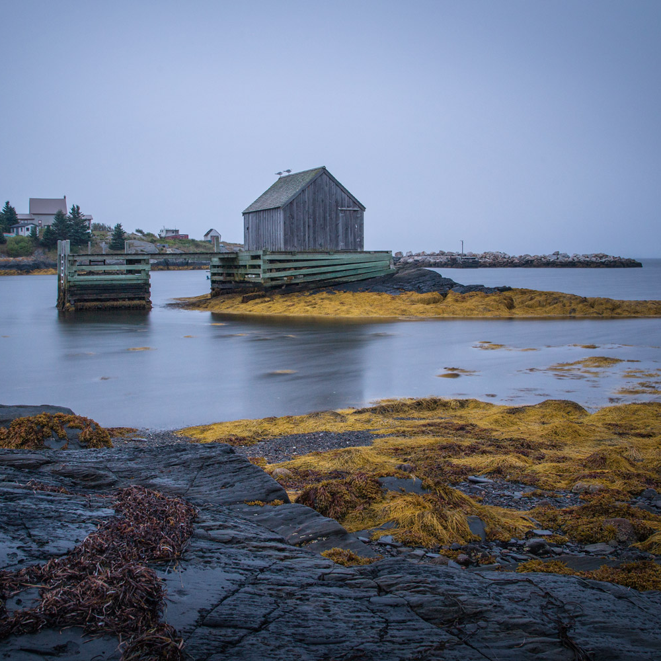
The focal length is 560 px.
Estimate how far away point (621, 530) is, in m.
4.375
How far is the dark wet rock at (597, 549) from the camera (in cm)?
419.9
